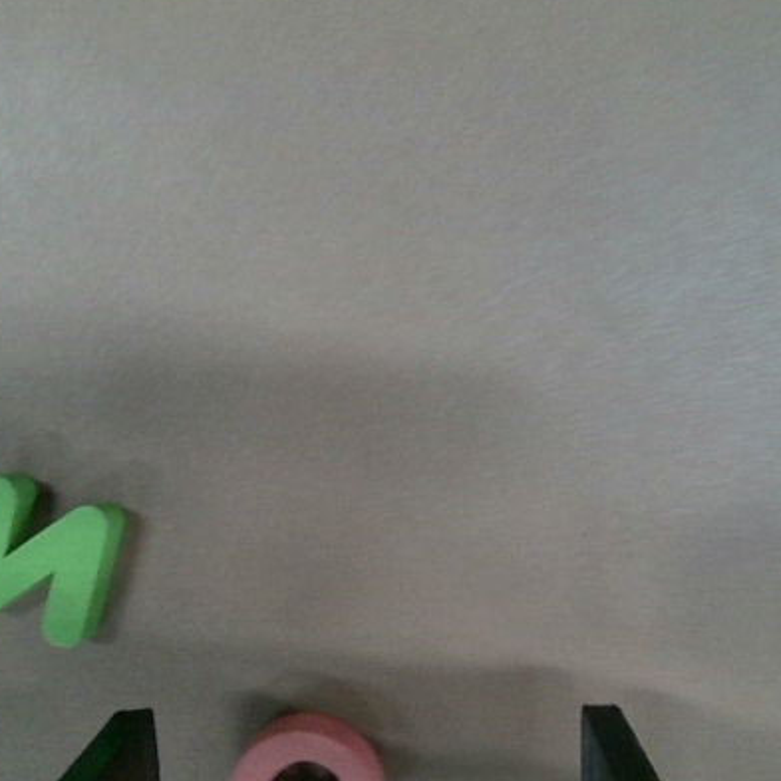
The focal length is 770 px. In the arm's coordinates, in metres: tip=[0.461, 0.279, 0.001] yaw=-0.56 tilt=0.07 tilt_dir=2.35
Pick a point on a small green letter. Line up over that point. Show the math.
Small green letter: at (72, 555)
Where the gripper would land: (372, 717)
Offset right in the picture: about -0.061 m
Offset up in the picture: about 0.039 m
Picture right, in the arm's axes = (cos(yaw), sin(yaw)) = (cos(-0.56), sin(-0.56)) = (0.847, -0.531)
Picture up, in the arm's axes = (-sin(yaw), cos(yaw)) = (0.531, 0.847)
Move = offset right * picture right + offset up * picture up = -0.061 * (0.847, -0.531) + 0.039 * (0.531, 0.847) = (-0.031, 0.065) m
Goal = tip + move = (0.461, 0.279) + (-0.031, 0.065) = (0.430, 0.344) m
Length of the move = sqrt((-0.031)^2 + 0.065^2) = 0.072 m
Lined up before the move (within 0.02 m)? 0.072 >= 0.02, so no
